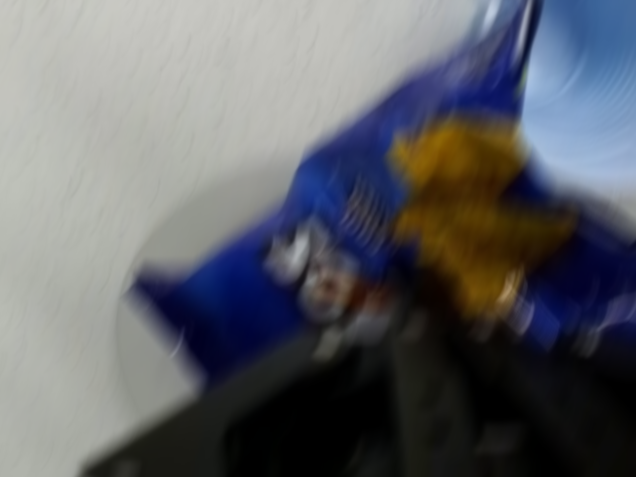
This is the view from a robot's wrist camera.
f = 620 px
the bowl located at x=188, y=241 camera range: 260 mm
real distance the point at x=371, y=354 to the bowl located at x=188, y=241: 155 mm
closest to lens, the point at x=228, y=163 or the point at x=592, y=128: the point at x=592, y=128
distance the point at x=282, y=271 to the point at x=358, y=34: 187 mm
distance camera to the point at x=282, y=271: 168 mm
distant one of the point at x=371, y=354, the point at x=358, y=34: the point at x=358, y=34
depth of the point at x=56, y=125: 344 mm
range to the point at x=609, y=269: 158 mm
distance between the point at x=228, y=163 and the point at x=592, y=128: 184 mm
